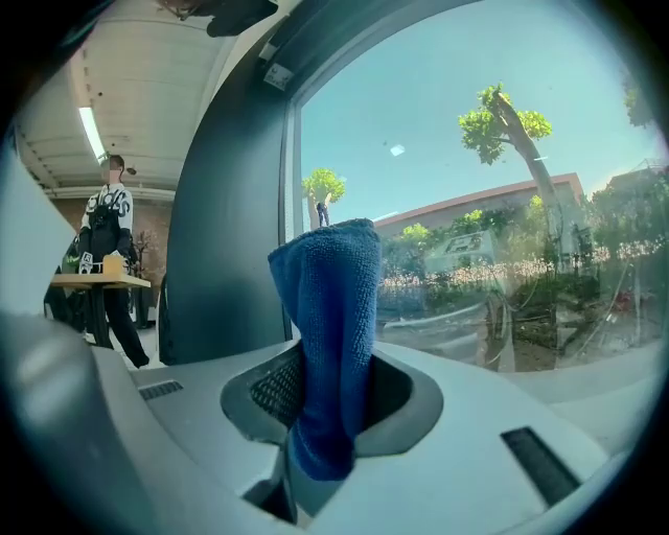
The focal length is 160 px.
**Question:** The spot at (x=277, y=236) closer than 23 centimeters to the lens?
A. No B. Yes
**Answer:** B

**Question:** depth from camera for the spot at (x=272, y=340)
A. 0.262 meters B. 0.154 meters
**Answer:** B

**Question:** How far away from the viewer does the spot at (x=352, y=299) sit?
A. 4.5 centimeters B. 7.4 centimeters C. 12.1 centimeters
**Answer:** B

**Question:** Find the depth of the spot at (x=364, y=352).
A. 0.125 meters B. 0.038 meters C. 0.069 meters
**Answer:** C

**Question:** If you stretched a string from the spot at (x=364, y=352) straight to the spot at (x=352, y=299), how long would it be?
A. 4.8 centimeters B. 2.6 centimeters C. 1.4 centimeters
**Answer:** B

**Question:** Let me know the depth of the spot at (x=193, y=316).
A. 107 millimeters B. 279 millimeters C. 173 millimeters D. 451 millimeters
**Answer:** A

